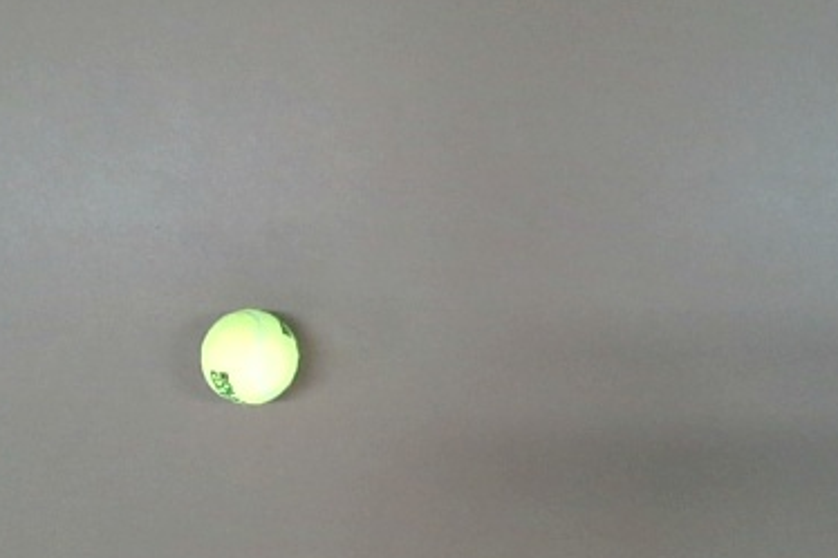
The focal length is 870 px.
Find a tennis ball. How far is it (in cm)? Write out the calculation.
Position in the image: (247, 350)
Edges: (202, 357), (296, 357)
Size in the image = 296 - 202 = 94 px
Physical size ~ 6.4 cm
Distance from the camera = focal length * physical size / size in the image = 870 * 6.4 / 94 = 59.2 cm
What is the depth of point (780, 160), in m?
0.632
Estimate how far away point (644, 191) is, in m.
0.636
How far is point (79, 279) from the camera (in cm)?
65.0
